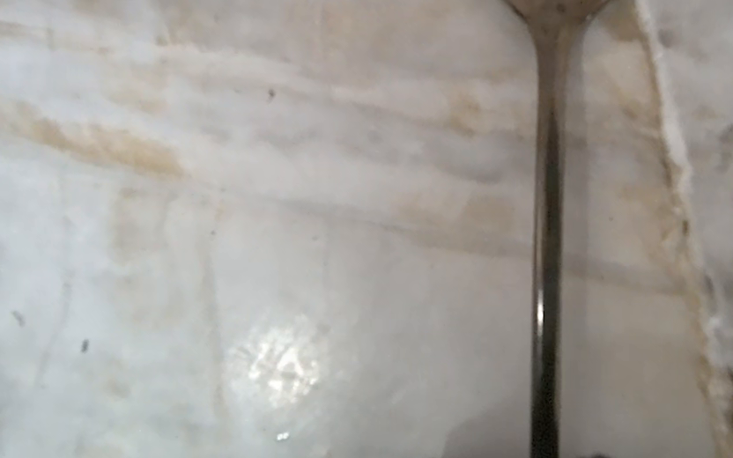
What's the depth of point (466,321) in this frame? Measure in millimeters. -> 100 millimeters from the camera.
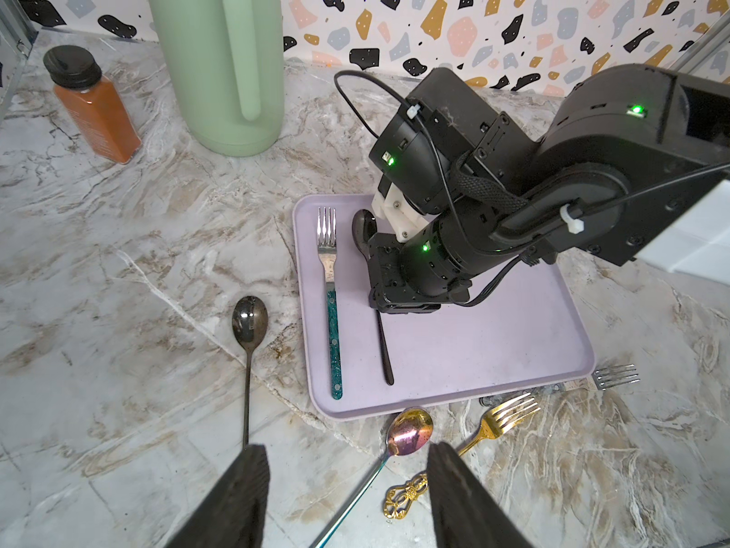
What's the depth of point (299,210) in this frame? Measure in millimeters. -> 399 millimeters from the camera.
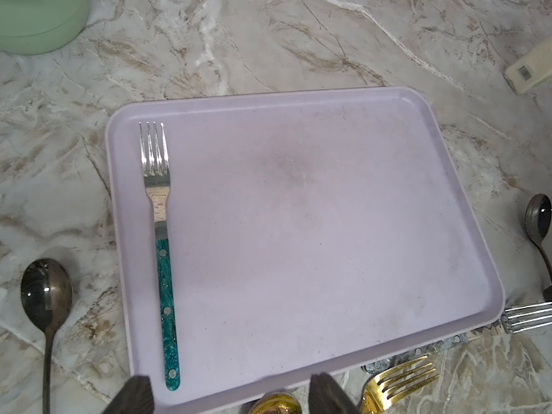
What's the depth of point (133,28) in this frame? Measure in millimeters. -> 308 millimeters from the camera.
